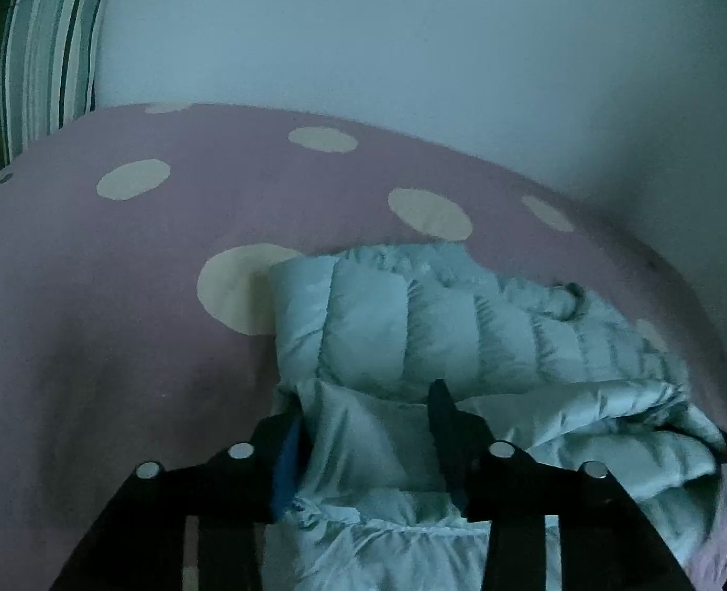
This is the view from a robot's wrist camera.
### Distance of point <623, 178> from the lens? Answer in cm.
57.2

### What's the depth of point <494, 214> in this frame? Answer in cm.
44.5

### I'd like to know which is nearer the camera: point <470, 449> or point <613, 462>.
point <470, 449>

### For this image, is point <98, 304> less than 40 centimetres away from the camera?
Yes

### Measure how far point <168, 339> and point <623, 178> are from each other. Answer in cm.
92.2

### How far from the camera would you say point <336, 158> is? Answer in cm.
42.6

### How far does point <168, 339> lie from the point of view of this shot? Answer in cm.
18.0

